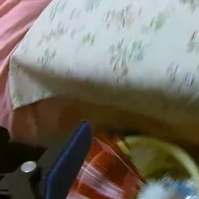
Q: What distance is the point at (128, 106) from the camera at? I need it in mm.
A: 230 mm.
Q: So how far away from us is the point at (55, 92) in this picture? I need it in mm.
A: 307 mm.
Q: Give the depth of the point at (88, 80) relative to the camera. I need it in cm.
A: 24.2 cm.
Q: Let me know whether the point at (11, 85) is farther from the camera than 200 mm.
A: Yep.
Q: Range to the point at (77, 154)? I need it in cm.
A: 10.1 cm.
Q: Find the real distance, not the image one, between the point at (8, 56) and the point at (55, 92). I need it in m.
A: 0.140 m.
